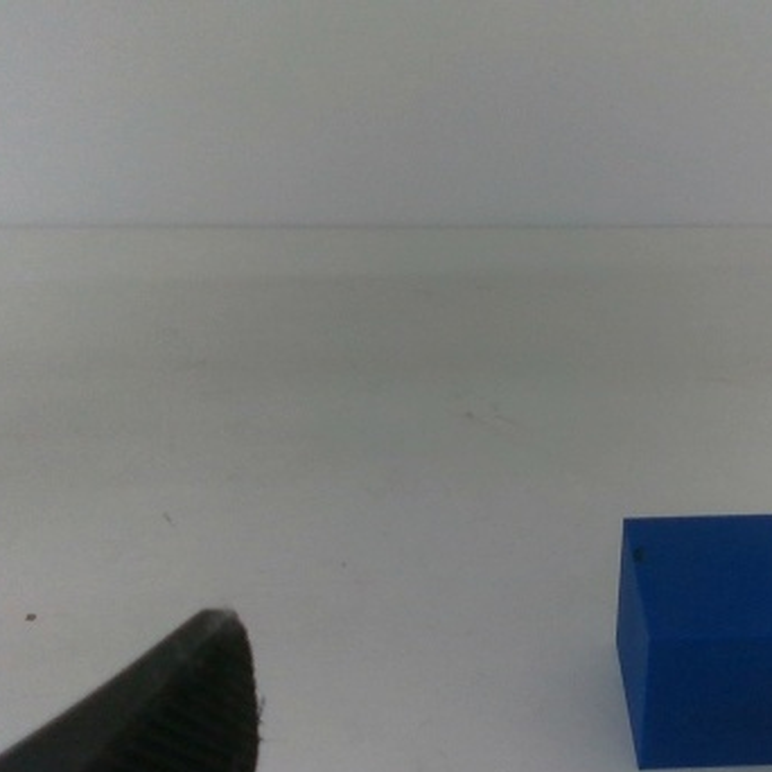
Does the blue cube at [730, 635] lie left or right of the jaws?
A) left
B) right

B

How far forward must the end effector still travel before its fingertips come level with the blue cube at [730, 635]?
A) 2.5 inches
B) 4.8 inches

B

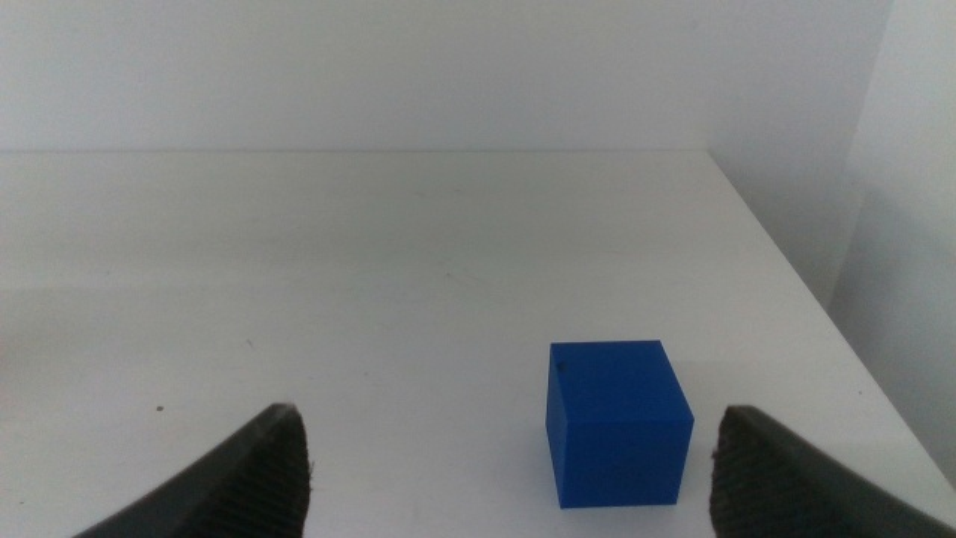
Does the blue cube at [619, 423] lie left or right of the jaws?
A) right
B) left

A

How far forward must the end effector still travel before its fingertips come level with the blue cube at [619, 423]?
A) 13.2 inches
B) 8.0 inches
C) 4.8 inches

C

